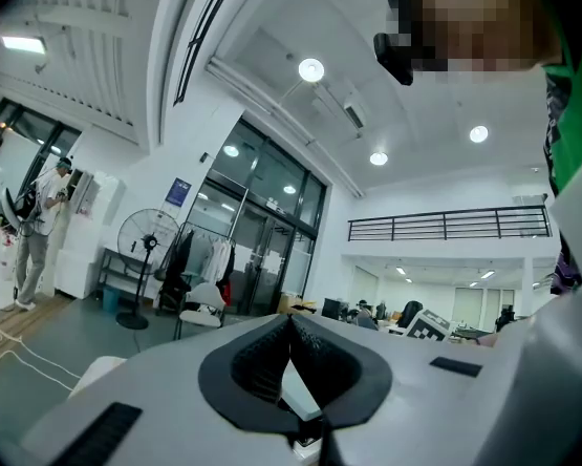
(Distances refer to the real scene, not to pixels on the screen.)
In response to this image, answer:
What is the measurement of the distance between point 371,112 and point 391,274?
6.91 m

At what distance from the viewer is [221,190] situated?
3.36m

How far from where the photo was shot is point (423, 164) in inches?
178.38

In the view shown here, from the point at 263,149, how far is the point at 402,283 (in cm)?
859.4

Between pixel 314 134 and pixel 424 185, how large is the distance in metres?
4.30

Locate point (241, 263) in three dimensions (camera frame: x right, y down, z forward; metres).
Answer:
(-1.173, 0.736, 3.626)

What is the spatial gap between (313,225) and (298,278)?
1921 millimetres

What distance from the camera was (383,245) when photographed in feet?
16.40

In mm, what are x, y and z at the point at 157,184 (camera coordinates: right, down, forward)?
(-2320, -874, 2224)

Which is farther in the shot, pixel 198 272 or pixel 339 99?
pixel 339 99

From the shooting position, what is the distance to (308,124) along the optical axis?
4619 millimetres

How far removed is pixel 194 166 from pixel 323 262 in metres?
4.49

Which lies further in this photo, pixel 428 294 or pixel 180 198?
pixel 428 294

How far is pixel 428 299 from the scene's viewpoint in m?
5.75

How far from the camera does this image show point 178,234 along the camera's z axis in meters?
2.40

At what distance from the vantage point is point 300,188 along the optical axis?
5.19m

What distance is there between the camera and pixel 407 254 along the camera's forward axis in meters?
4.34

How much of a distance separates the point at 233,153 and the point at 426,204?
6.08 meters

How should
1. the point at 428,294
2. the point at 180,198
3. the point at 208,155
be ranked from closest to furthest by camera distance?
the point at 180,198
the point at 208,155
the point at 428,294

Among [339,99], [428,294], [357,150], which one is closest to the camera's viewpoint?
[339,99]

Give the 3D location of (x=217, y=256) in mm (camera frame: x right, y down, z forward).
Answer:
(-1318, 421, 2669)

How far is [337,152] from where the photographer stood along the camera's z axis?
547.6cm

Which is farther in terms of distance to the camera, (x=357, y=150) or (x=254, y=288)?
(x=357, y=150)
